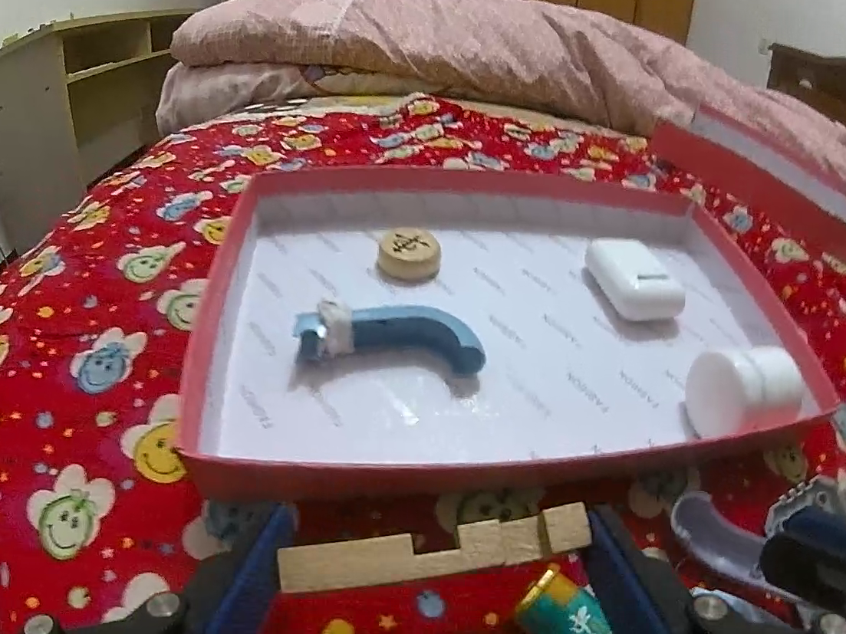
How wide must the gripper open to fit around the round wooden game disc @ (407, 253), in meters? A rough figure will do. 0.03 meters
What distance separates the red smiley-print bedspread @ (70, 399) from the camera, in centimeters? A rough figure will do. 16 centimeters
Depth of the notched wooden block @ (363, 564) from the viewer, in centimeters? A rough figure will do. 10 centimeters
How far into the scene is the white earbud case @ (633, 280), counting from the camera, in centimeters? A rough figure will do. 21 centimeters
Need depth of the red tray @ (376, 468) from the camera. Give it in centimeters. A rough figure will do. 13 centimeters
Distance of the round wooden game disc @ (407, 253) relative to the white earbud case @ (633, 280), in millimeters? 110 millimeters
